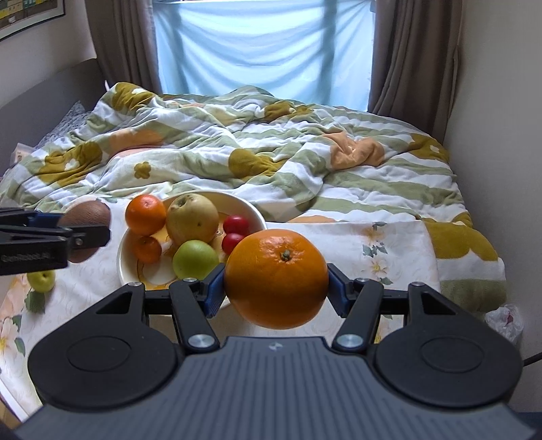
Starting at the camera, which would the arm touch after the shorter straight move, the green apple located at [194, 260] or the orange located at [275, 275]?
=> The orange.
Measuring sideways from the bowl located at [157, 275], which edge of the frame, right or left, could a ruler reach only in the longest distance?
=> Right.
